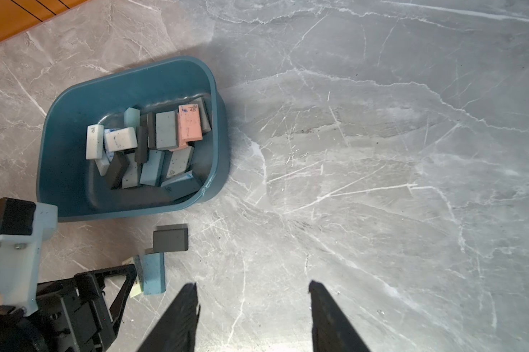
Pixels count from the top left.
* **TCP lateral offset to the dark eraser seen at (169, 239):** Left 10.7cm
* **viewer distance to the dark eraser seen at (169, 239):** 30.0cm
* **fingertip-to-blue eraser seen at (183, 184) lateral offset:** Left 8.8cm
